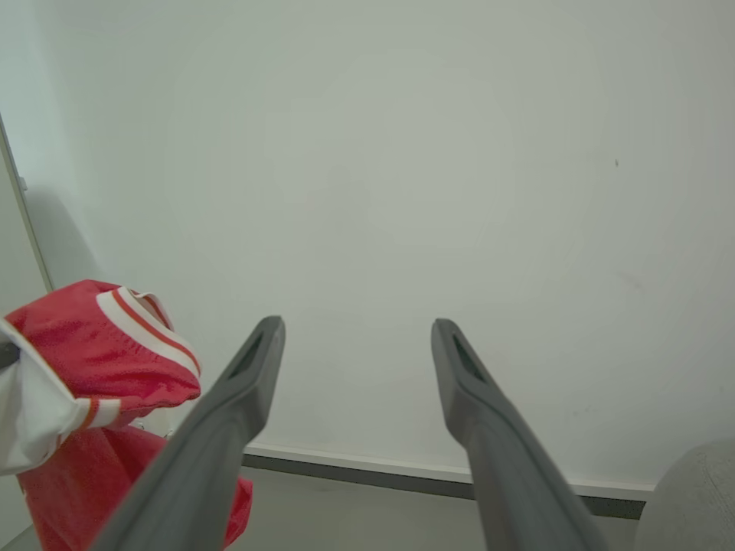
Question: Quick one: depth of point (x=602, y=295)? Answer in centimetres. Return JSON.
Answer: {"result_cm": 54.7}

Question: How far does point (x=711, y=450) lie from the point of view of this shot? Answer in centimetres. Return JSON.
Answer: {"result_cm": 33.3}

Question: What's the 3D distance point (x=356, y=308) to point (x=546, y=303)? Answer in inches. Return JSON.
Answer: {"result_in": 12.5}

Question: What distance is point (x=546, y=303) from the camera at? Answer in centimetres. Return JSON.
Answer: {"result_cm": 57.5}

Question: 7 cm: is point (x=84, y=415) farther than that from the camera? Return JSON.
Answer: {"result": true}

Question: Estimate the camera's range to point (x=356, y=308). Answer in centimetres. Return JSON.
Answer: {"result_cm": 68.2}

